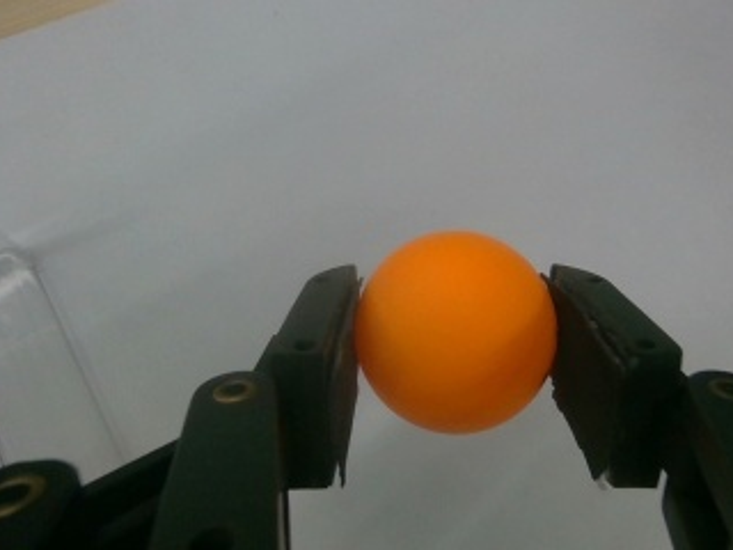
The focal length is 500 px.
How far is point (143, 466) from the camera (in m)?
0.07
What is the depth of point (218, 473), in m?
0.06
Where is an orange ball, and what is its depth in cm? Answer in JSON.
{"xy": [454, 317], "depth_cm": 8.2}
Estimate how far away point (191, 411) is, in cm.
6.5
